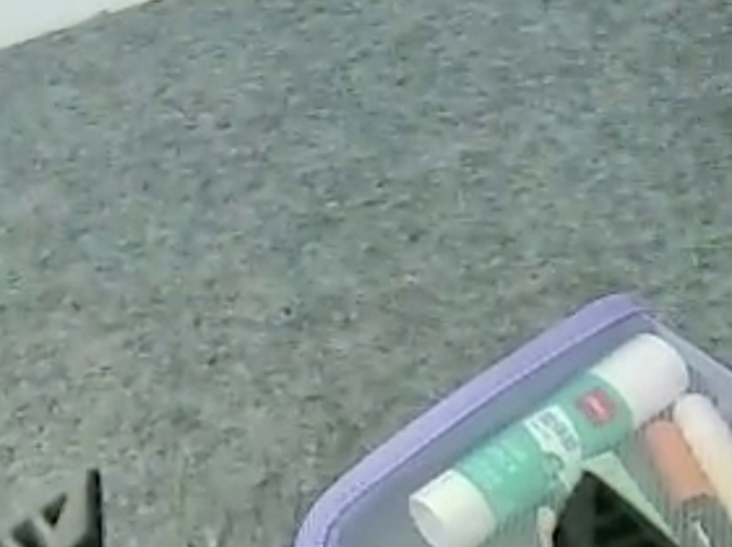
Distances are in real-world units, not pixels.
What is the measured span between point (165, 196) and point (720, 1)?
0.719ft

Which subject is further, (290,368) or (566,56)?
(566,56)

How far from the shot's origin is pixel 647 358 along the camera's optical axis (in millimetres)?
330

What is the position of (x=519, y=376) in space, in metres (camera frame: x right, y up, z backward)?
(0.043, -0.029, -0.340)

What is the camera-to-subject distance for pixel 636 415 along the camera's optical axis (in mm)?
321

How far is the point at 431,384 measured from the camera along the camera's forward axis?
35.5cm

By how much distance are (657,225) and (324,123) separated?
0.130 metres

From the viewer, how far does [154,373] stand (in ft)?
1.217

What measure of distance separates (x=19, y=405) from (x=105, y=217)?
0.089 m

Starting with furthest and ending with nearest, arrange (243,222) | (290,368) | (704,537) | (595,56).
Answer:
(595,56) → (243,222) → (290,368) → (704,537)

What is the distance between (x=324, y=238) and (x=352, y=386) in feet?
0.222

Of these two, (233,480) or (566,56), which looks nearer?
(233,480)

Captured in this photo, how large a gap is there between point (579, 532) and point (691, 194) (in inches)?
11.59

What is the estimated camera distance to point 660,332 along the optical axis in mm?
348

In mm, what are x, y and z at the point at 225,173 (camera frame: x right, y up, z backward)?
(-52, 38, -438)

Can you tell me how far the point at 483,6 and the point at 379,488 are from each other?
23.7 cm

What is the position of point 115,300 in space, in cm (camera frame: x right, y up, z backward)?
(-8.6, -0.9, -39.7)

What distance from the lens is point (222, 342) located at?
1.238ft

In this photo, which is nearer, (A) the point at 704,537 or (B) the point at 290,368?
(A) the point at 704,537

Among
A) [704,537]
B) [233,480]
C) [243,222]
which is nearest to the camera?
[704,537]

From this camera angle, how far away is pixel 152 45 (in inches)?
19.91

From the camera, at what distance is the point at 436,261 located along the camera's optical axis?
1.283 feet

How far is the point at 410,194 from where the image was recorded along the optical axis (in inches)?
16.39
